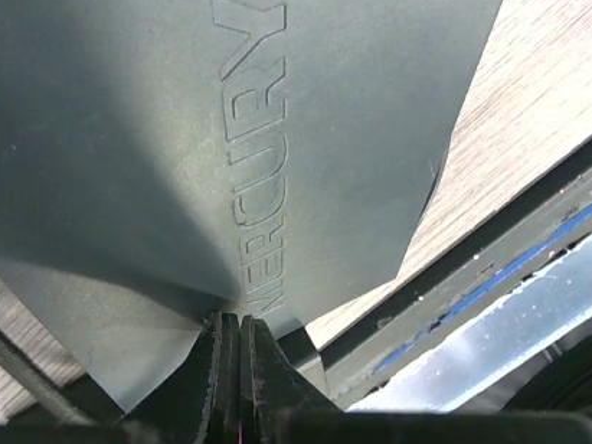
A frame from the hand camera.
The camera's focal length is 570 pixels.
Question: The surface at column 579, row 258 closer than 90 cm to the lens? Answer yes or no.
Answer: Yes.

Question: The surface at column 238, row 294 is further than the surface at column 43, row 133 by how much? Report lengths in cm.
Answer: 6.8 cm.

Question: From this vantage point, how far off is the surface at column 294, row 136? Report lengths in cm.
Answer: 10.5 cm.

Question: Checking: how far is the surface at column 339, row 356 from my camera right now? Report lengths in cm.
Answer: 32.9 cm.

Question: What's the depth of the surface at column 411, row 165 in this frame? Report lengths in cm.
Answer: 13.7 cm.

